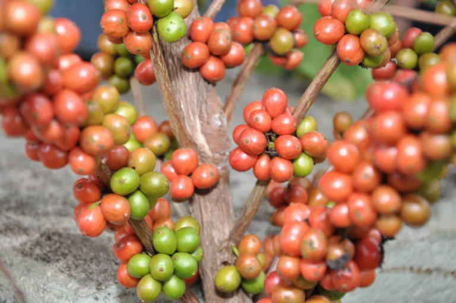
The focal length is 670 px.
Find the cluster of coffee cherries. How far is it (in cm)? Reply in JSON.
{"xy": [162, 261], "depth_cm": 31.3}
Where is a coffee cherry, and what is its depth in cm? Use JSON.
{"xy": [25, 71], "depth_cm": 23.2}
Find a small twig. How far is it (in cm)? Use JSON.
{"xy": [244, 218], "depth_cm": 35.3}
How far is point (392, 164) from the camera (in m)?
0.242
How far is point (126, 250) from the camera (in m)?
0.321
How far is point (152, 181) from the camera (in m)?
0.300
